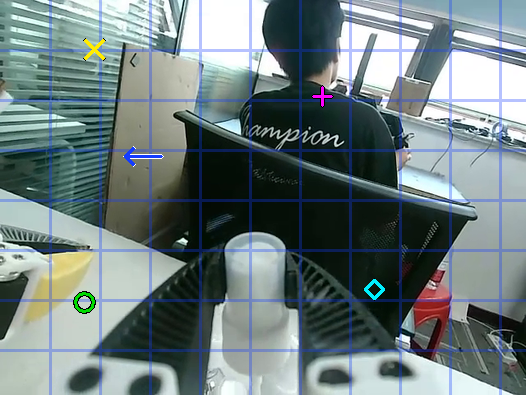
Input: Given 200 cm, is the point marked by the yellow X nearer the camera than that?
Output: Yes.
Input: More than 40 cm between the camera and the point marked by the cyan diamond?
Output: Yes.
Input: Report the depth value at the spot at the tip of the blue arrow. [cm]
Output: The camera is separated from the spot at the tip of the blue arrow by 145 cm.
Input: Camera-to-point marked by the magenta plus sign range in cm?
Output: The camera depth at the point marked by the magenta plus sign is 80 cm.
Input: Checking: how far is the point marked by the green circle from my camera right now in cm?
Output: The z-distance from the camera to the point marked by the green circle is 44 cm.
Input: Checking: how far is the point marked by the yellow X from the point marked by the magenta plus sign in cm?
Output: The distance from the point marked by the yellow X to the point marked by the magenta plus sign is 81 cm.
